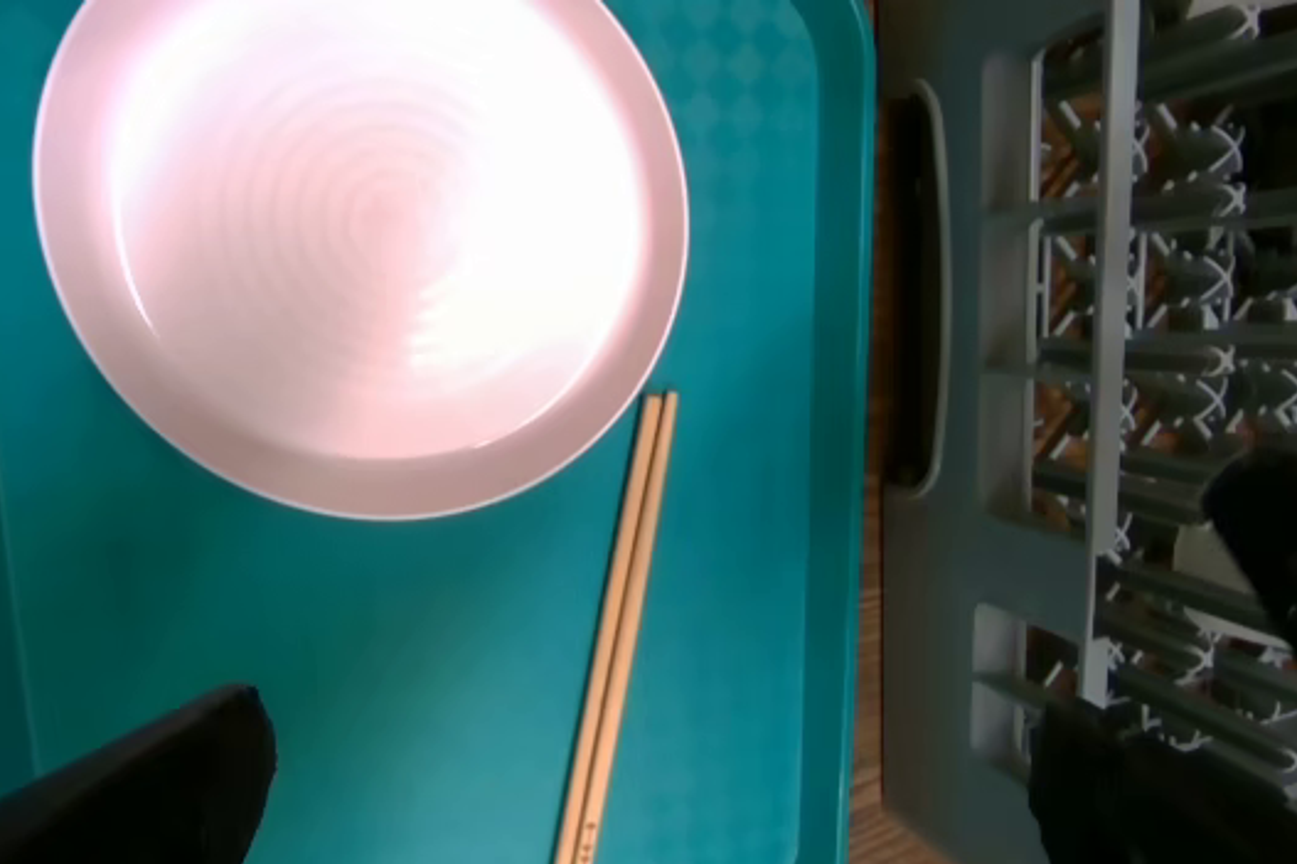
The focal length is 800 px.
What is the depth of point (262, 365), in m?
0.249
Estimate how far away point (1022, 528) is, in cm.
26.8
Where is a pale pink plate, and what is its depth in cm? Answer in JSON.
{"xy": [360, 183], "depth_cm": 25.1}
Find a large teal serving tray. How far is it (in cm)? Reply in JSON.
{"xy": [129, 587], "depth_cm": 24.9}
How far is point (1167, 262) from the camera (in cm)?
34.6
